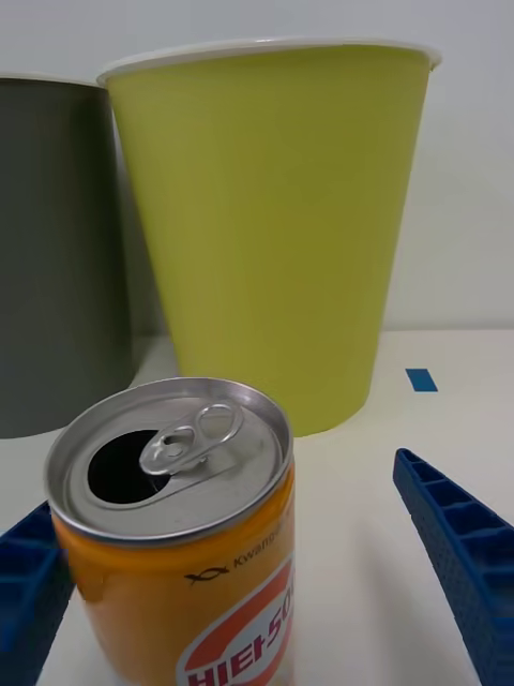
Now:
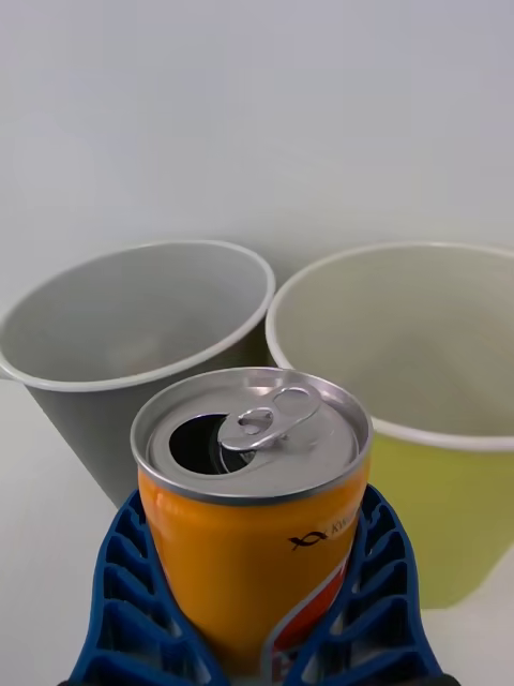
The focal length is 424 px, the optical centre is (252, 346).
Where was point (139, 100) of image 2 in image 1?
out of view
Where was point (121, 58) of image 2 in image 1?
out of view
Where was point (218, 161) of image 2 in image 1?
[59, 15]
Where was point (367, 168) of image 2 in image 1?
[202, 18]
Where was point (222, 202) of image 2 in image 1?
[66, 65]
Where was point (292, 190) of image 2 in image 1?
[136, 46]
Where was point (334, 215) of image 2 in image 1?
hidden
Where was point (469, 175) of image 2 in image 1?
[289, 19]
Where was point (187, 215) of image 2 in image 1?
hidden
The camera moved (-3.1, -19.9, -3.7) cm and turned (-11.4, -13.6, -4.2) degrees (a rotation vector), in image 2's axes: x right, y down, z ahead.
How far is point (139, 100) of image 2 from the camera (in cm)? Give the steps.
Match in image 1: out of view, so can't triangulate
Depth by eye: about 34.7 cm
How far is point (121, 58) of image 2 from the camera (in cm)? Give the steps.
Match in image 1: out of view, so can't triangulate
Depth by eye: about 33.3 cm
